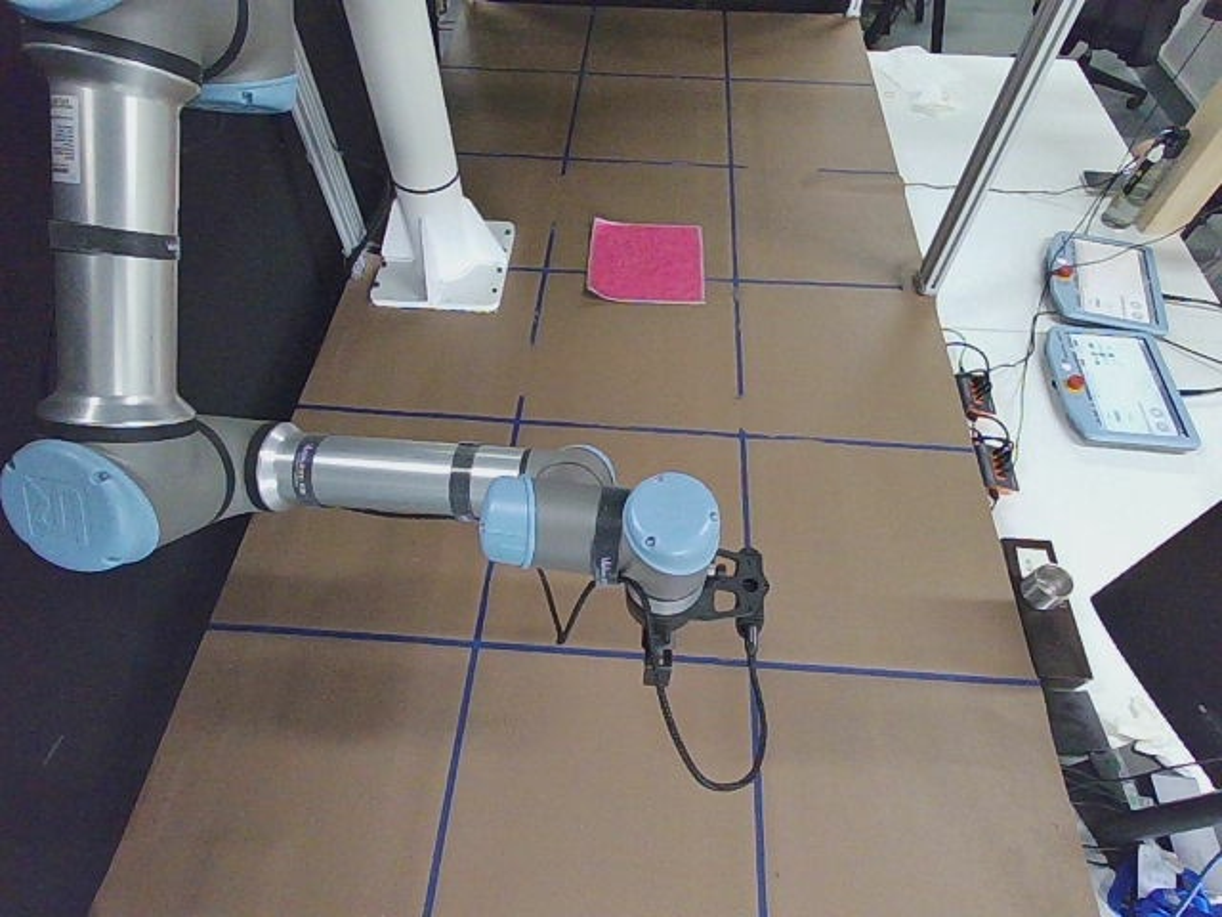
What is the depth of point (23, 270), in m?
0.738
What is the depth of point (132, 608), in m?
1.006
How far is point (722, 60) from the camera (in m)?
1.988
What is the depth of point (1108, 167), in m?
1.854
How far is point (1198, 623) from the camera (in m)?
0.839
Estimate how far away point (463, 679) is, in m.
0.994
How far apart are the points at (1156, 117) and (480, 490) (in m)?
4.154
